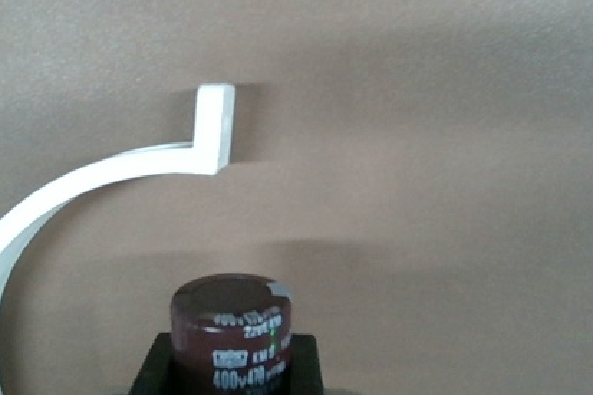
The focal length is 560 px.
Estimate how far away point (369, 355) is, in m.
0.192
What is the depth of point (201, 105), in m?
0.153
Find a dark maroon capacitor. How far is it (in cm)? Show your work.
Location: (230, 319)
Edge pixels: (180, 384), (286, 384)
Apparent size = 286 − 180 = 106 px
Physical size ≈ 2.6 cm
Distance = focal length × physical size ÷ apparent size = 560 × 2.6 ÷ 106 = 13.7 cm
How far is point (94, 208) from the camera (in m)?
0.186
